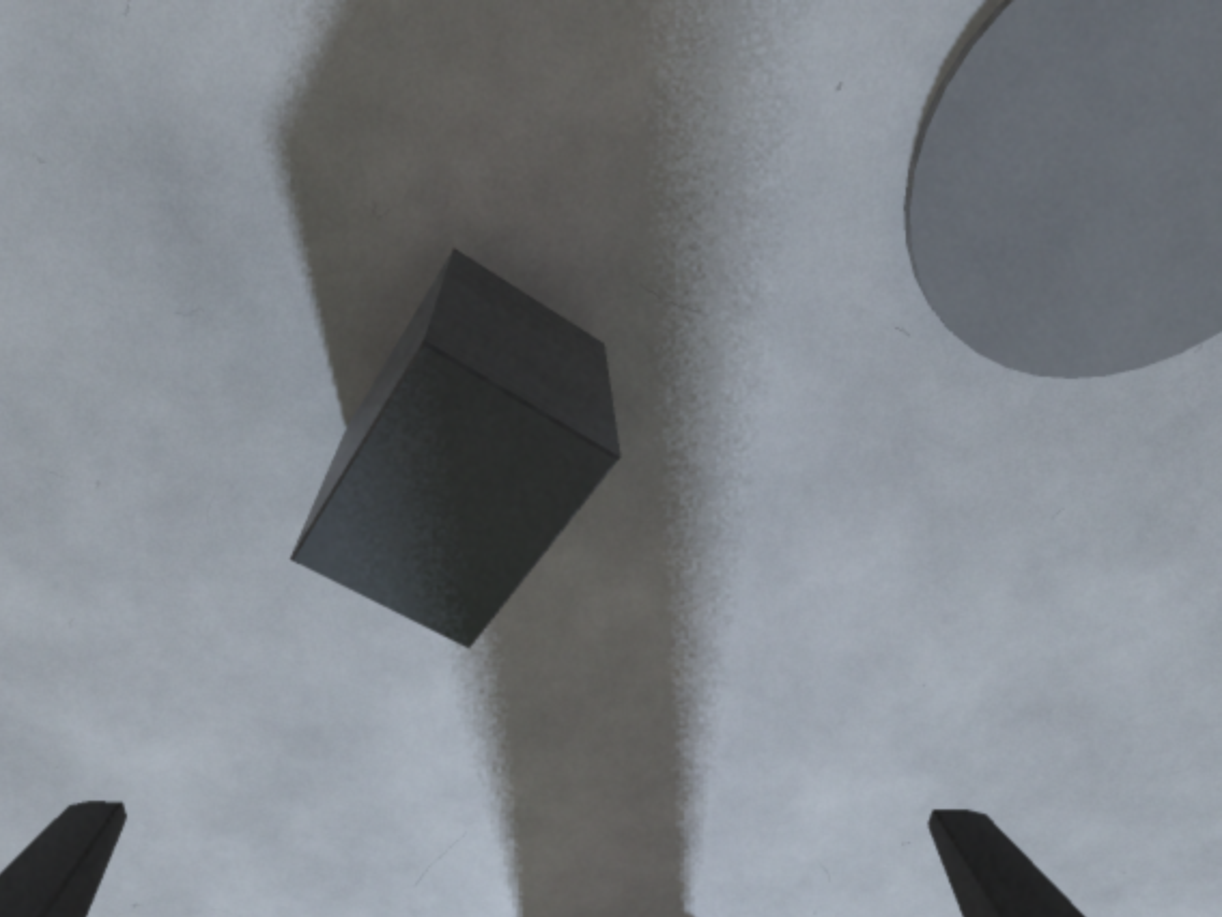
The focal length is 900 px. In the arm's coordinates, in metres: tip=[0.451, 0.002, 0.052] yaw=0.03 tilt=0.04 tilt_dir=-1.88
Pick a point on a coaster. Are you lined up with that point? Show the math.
Coaster: pixel (1074, 186)
Where the gripper would land: (534, 538)
Offset right in the image ≈ 0.117 m
Offset up in the image ≈ 0.058 m
Image right, in the arm's axes = (cos(yaw), sin(yaw)) = (cos(0.03), sin(0.03)) = (1.000, 0.030)
Image up, in the arm's axes = (-sin(yaw), cos(yaw)) = (-0.030, 1.000)
Move = offset right × image right + offset up × image up = 0.117 × (1.000, 0.030) + 0.058 × (-0.030, 1.000) = (0.115, 0.062) m
Goal = tip + move = (0.451, 0.002) + (0.115, 0.062) = (0.566, 0.064) m
Length of the move = √(0.115² + 0.062²) = 0.131 m
Lined up (within 0.02 m)? 0.131 ≥ 0.02, so no
